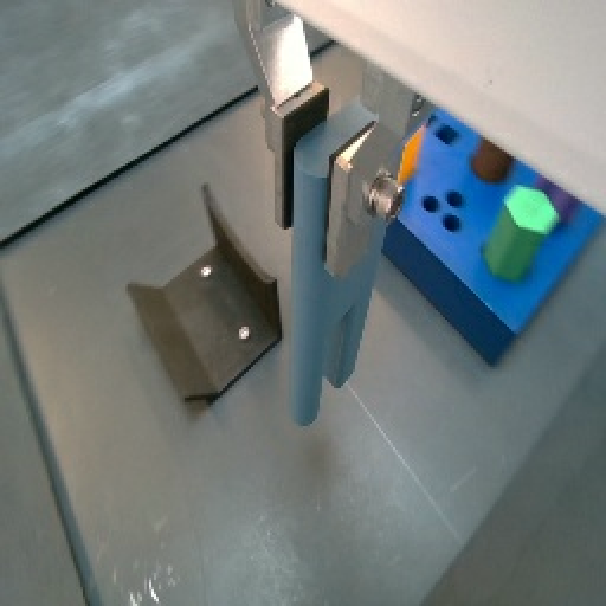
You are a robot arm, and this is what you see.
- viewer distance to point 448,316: 14.8 in.
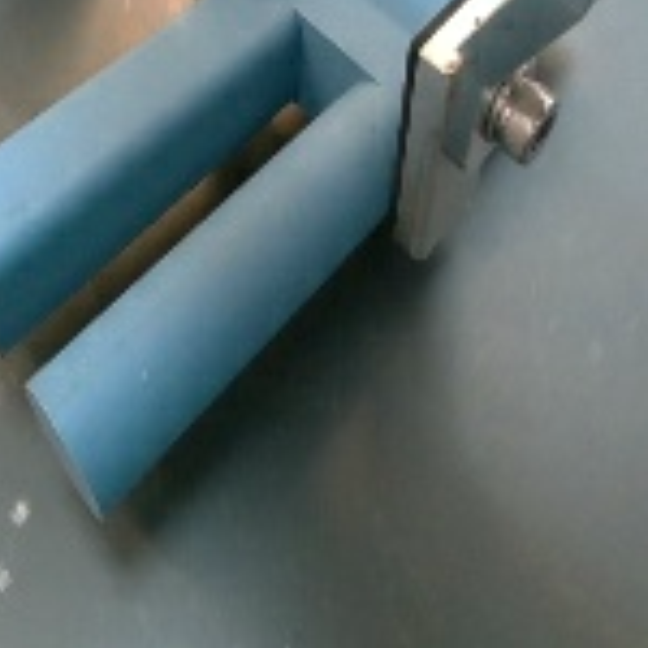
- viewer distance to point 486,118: 4.5 in.
